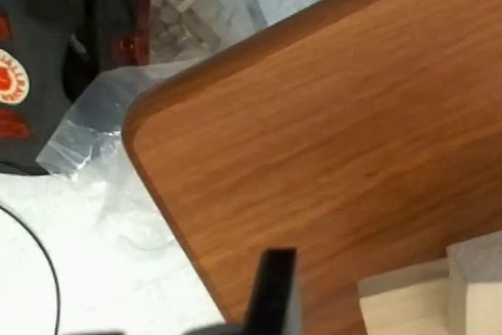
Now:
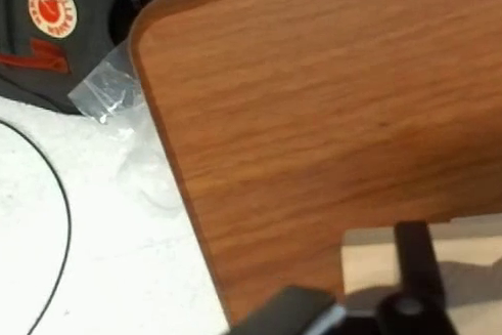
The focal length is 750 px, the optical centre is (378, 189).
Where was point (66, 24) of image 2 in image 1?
[20, 89]
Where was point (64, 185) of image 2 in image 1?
[44, 244]
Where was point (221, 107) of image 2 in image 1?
[219, 185]
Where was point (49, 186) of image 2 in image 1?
[29, 248]
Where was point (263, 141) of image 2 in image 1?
[263, 209]
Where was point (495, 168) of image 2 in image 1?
[476, 195]
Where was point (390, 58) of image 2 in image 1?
[365, 116]
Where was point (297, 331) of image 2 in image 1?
on the gripper
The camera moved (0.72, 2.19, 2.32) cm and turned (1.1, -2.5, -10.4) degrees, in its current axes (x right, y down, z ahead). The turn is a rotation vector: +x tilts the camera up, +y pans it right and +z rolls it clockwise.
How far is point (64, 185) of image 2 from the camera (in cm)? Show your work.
Match in image 1: (44, 244)
Lens distortion: small
Without the rotation = (44, 244) rotated by (-1.1, 2.5, 10.4) degrees = (76, 200)
Parallax in y = 200 - 185 = 15 px
Pixels from centre = 200 - 189 = 11 px
Depth = (focal length * move down - pixels from centre * move ahead) / parallax = (750 * 2.19 - 11 * 2.32) / 15 = (1642.5 - 25.52) / 15 = 1616.98 / 15 = 107.8 cm
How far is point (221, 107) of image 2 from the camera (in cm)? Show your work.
Match in image 1: (219, 185)
Lens distortion: small
Without the rotation = (219, 185) rotated by (-1.1, 2.5, 10.4) degrees = (255, 174)
Parallax in y = 174 - 107 = 67 px
Pixels from centre = 174 - 189 = -15 px
Depth = (focal length * move down - pixels from centre * move ahead) / parallax = (750 * 2.19 - (-15) * 2.32) / 67 = (1642.5 - (-34.8)) / 67 = 1677.3 / 67 = 25.0 cm
